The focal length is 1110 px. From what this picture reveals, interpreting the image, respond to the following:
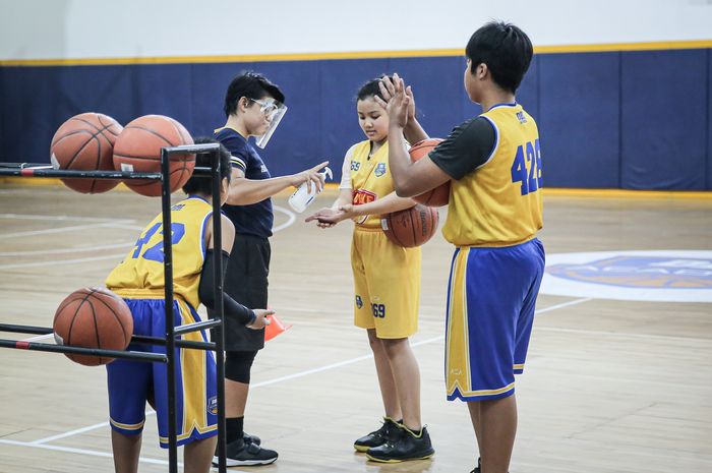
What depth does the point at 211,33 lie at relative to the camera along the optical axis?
21125mm

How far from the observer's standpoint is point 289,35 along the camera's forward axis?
20.5 meters

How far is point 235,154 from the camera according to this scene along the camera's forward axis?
4.93m

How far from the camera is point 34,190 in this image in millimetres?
21375

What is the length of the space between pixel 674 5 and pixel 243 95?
13791mm

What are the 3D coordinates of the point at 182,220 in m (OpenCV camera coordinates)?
(-0.60, -0.06, 3.84)

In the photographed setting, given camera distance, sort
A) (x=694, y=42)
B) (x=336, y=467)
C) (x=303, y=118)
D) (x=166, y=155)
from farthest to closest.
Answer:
(x=303, y=118) > (x=694, y=42) > (x=336, y=467) > (x=166, y=155)

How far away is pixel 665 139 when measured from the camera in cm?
1778

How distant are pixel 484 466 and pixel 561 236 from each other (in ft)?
31.2

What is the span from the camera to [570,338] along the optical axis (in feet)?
25.0

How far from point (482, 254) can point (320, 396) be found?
2.47 m

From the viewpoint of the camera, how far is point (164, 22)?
2152 cm

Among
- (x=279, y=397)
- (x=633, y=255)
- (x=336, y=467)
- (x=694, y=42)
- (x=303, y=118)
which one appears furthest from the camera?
(x=303, y=118)

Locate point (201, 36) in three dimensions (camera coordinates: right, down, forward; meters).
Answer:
(-2.93, -3.81, 21.22)

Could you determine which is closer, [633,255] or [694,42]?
[633,255]

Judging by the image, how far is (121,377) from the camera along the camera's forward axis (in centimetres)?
386

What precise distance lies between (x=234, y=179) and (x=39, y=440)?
159 cm

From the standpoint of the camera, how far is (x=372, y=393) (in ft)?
20.1

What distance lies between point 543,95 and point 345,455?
1425 cm

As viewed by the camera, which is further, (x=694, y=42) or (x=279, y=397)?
(x=694, y=42)

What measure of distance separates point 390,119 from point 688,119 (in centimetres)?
1463

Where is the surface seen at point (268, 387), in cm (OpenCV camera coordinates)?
(-50, 86, 633)

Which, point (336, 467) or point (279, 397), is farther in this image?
point (279, 397)
